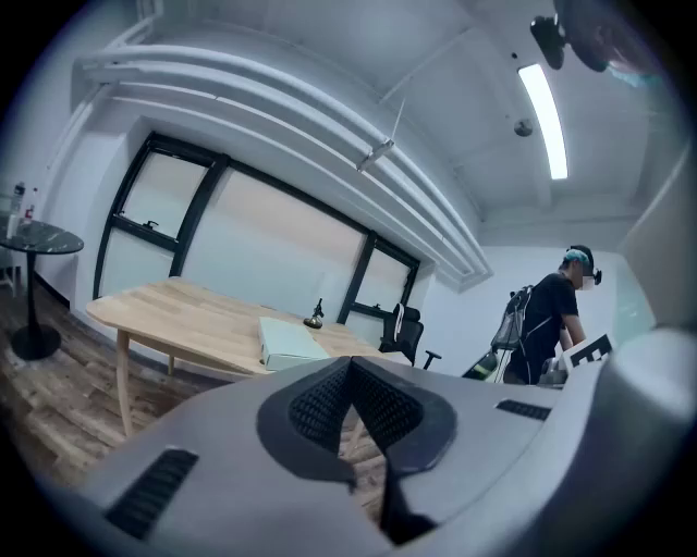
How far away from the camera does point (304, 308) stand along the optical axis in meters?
1.57

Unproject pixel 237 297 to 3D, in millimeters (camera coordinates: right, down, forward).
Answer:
(-967, 169, 1274)

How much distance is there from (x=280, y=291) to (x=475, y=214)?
3.27 metres

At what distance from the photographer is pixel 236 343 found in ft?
1.63

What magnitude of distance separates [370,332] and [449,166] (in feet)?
8.57

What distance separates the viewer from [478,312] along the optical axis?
2.06 meters

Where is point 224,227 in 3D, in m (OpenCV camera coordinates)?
(-1.049, -0.428, 1.170)

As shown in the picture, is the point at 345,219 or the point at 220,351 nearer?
the point at 220,351

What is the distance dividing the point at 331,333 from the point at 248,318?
525mm

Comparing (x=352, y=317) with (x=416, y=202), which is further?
(x=352, y=317)

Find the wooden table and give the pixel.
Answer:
(186, 310)

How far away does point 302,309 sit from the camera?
1559mm

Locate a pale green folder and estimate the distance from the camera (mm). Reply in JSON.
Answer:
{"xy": [289, 347], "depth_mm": 519}

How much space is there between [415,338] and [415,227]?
1.26m

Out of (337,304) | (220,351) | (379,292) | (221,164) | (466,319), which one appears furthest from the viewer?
(466,319)

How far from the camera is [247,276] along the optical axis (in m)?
1.30

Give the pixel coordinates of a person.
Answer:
[545, 321]

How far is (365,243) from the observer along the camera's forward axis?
178.8 cm

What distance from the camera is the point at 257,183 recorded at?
1244 mm

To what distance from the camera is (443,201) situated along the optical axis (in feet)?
3.84
